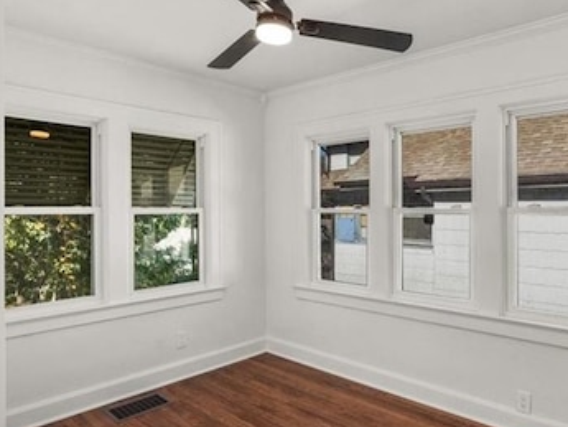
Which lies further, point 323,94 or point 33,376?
point 323,94

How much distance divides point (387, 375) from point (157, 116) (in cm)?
283

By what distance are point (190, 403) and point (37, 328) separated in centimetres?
119

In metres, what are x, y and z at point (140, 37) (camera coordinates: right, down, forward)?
(-0.97, -1.21, 3.22)

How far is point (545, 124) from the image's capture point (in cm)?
283

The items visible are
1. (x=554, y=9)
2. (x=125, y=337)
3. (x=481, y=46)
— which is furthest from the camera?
(x=125, y=337)

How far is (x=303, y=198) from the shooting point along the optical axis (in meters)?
4.34

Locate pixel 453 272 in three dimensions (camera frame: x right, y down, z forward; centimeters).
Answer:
(129, 45, 334)

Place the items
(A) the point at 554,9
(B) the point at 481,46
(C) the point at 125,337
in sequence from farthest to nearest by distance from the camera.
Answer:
(C) the point at 125,337, (B) the point at 481,46, (A) the point at 554,9

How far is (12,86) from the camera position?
3.15m

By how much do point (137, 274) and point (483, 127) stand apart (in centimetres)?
294

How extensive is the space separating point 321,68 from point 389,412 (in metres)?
2.76

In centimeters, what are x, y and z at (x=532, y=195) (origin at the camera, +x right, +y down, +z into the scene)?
(165, -12, 287)

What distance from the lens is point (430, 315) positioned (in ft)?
10.9

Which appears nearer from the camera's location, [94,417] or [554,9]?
[554,9]

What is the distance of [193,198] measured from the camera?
4.32 meters

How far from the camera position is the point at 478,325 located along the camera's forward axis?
3032mm

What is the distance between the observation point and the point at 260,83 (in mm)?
4304

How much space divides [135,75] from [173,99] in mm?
362

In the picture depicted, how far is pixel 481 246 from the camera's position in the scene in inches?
119

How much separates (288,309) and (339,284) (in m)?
0.61

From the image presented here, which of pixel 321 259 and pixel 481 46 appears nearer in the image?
pixel 481 46

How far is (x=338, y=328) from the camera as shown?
158 inches
